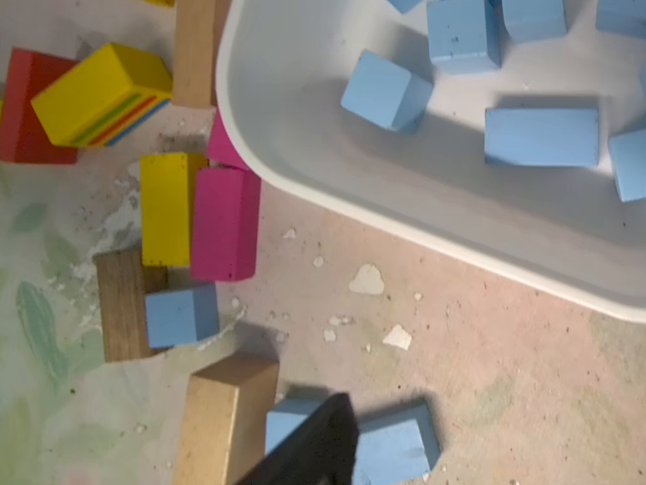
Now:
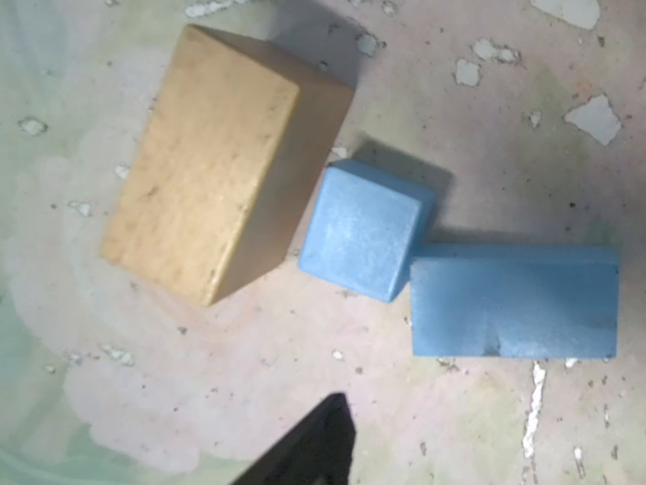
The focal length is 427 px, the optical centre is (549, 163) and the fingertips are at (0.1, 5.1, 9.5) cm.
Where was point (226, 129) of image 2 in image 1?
[213, 415]
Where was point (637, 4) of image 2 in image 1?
[400, 274]
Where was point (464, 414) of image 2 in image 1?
out of view
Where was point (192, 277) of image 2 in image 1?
out of view
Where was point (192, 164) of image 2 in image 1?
[202, 437]
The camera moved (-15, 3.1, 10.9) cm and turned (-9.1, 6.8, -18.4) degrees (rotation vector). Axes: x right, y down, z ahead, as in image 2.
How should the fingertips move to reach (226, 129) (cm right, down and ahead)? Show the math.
In image 1: (213, 415)
Lens distortion: small
With the camera's turn undone = (213, 415) rotated by (9.1, -6.8, 18.4) degrees = (89, 226)
Shift in x = 89 - 226 = -137 px
Pixels from centre = 89 - 549 = -460 px
Depth = (focal length · move right - pixels from centre · move ahead) / shift = (427 · (-15) - (-460) · 10.9) / (-137) = (-6405 - (-5014)) / (-137) = -1391 / (-137) = 10.2 cm
Right of the camera = (x - centre x) · depth / focal length = (226 - 549) · 10.2 / 427 = -7.7 cm
Down from the camera = (y - centre y) · depth / focal length = (129 - 163) · 10.2 / 427 = -0.8 cm
Offset = (right, down, depth) - fingertips = (-7.7, -0.8, 10.2) - (0.1, 5.1, 9.5) = (-7.8, -5.9, 0.7) cm
If I closed now, would that point be between the fingertips? no
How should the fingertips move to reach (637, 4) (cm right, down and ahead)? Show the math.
In image 1: (400, 274)
Lens distortion: small
With the camera's turn undone = (400, 274) rotated by (9.1, -6.8, 18.4) degrees = (327, 147)
Shift in x = 327 - 637 = -310 px
Pixels from centre = 327 - 549 = -222 px
Depth = (focal length · move right - pixels from centre · move ahead) / shift = (427 · (-15) - (-222) · 10.9) / (-310) = (-6405 - (-2419.8)) / (-310) = -3985.2 / (-310) = 12.9 cm
Right of the camera ≈ 2.6 cm
Down from the camera ≈ -4.4 cm
Offset = (right, down, depth) - fingertips = (2.6, -4.4, 12.9) - (0.1, 5.1, 9.5) = (2.5, -9.5, 3.4) cm
If I closed now, would that point be between the fingertips? no
